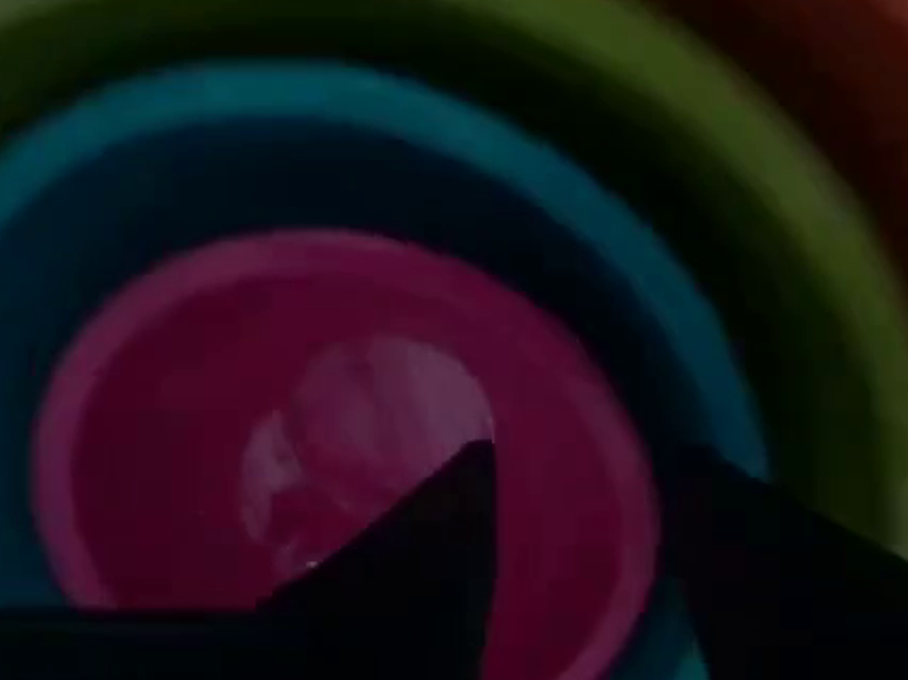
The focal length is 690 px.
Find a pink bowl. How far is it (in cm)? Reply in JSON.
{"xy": [290, 370], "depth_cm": 13.5}
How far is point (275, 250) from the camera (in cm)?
11.6
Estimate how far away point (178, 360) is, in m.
0.127
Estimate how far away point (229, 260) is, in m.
0.118
